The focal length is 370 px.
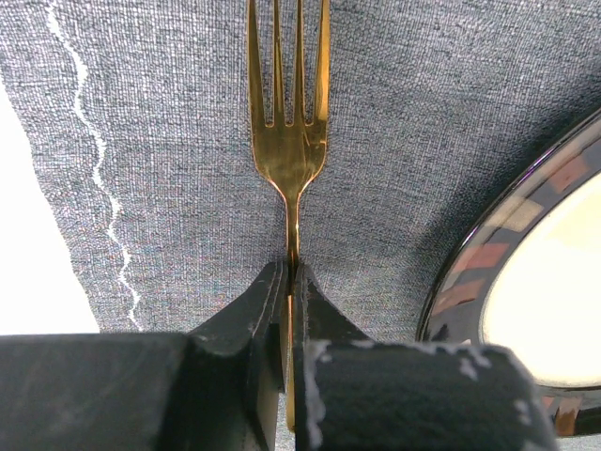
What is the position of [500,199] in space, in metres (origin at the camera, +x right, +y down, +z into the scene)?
(0.059, -0.009, 0.110)

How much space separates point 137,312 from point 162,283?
0.02 metres

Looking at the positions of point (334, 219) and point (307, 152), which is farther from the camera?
point (334, 219)

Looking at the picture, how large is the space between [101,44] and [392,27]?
0.08 m

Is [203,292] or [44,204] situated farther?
[203,292]

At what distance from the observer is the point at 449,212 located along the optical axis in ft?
0.46

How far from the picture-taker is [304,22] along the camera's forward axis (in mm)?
99

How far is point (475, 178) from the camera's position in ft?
0.43

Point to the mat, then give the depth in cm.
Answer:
(170, 141), 11.6 cm

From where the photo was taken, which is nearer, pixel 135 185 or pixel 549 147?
pixel 549 147

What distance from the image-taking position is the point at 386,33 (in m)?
0.10

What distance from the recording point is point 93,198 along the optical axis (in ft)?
0.41

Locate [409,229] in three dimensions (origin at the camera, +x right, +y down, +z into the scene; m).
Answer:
(0.041, 0.000, 0.144)

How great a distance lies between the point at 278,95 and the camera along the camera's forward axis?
0.11 meters

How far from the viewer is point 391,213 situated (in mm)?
139

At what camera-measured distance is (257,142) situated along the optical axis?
0.12 m

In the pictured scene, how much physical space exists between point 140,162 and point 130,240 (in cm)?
3.4

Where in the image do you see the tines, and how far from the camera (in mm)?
(300, 75), 106 mm

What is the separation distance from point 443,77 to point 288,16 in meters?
0.05
